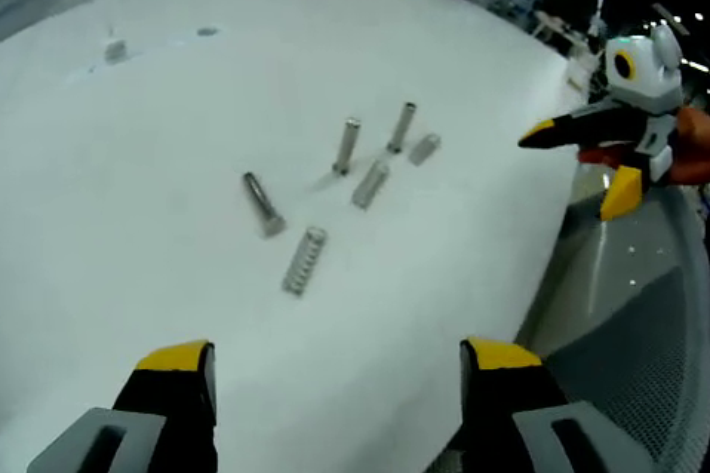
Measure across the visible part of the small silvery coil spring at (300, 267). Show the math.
Real span ≈ 5.3 cm
Edges: (290, 293), (318, 228)
Span in pixels = √((318 - 290)² + (293 - 228)²) = 71 px
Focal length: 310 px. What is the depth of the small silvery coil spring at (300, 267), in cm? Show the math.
Distance = focal length · real span / span in pixels = 310 · 5.3 / 71 = 23.1 cm
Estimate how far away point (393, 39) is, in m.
0.581
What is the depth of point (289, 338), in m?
0.189
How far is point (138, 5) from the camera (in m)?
0.556
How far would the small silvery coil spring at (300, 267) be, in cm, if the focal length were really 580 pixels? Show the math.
Distance = focal length · real span / span in pixels = 580 · 5.3 / 71 = 43.3 cm
